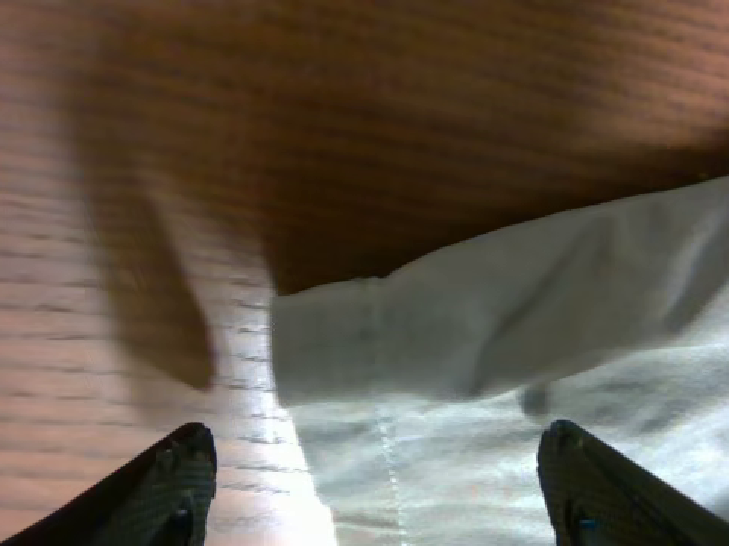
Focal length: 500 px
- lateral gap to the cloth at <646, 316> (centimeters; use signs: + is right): 5.8
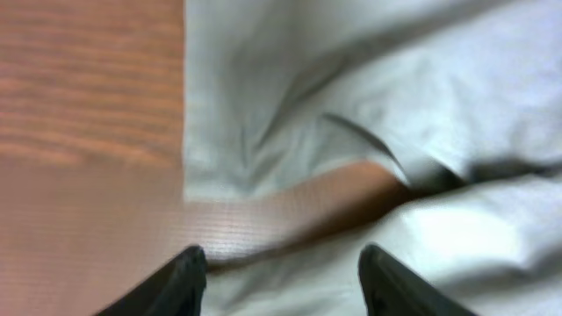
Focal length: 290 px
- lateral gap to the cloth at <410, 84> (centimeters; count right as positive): 8.9
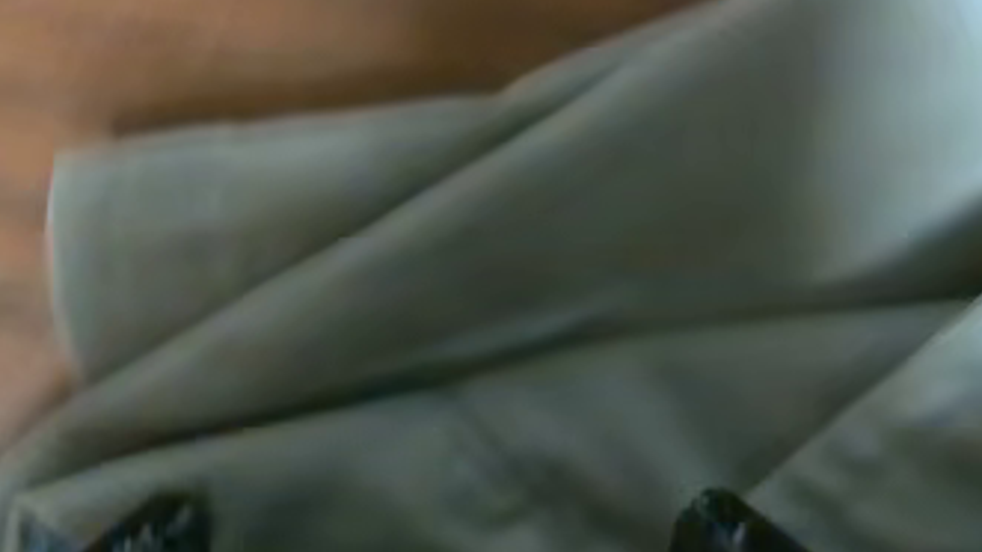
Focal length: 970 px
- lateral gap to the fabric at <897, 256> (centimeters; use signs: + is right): 5.6
